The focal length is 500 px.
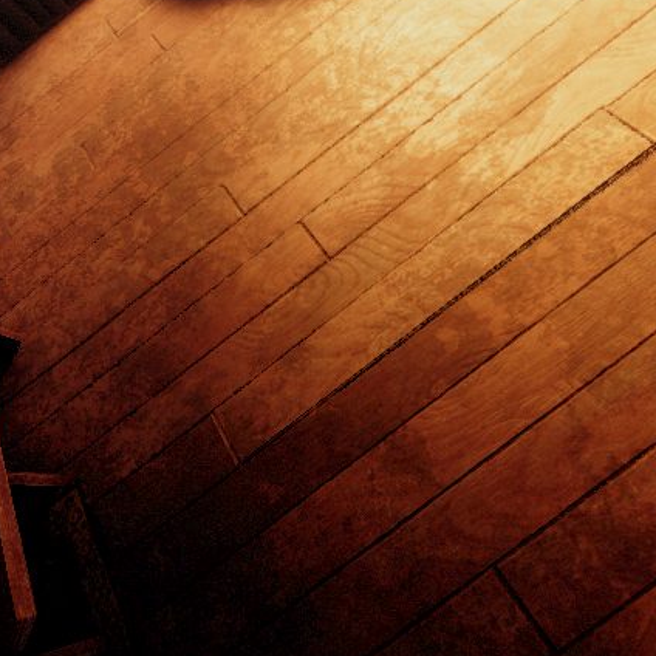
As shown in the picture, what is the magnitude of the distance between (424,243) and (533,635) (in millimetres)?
1304

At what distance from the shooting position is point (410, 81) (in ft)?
7.46

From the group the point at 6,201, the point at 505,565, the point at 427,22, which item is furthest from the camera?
the point at 6,201

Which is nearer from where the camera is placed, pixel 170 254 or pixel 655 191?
pixel 655 191

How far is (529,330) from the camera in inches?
70.4

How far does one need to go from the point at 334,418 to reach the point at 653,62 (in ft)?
6.23

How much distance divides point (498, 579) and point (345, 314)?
39.5 inches

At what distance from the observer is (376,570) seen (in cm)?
172

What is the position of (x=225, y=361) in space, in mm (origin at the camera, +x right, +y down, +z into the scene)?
(-444, 132, 2130)

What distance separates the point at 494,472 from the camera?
1.70m

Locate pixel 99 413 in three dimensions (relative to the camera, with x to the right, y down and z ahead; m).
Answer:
(-1.03, 0.38, 2.25)

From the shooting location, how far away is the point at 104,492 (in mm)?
2122

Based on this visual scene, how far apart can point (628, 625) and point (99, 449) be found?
1.97 meters

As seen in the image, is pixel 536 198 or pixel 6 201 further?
pixel 6 201

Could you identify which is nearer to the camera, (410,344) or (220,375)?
(410,344)

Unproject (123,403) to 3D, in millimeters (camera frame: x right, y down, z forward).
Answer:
(-919, 324, 2228)

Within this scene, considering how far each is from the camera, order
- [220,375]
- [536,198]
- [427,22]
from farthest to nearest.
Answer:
1. [427,22]
2. [220,375]
3. [536,198]

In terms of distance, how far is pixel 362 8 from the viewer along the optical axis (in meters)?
2.52

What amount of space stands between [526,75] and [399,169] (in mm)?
685

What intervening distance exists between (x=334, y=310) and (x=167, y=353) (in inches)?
31.4

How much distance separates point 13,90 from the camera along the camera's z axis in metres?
3.35

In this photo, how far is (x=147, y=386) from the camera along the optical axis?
2216 millimetres

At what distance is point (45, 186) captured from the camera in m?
2.89
